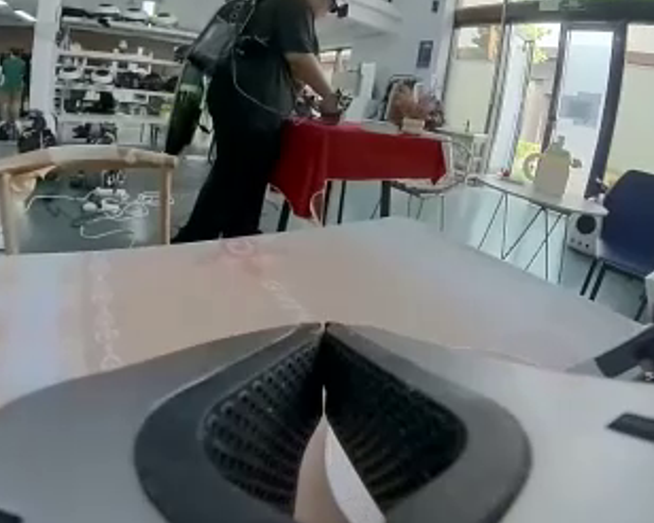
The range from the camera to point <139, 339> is 0.8 ft.
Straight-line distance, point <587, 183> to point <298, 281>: 14.2 ft.
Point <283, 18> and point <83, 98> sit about 14.5 ft from each other.
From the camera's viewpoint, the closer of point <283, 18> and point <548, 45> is point <283, 18>.
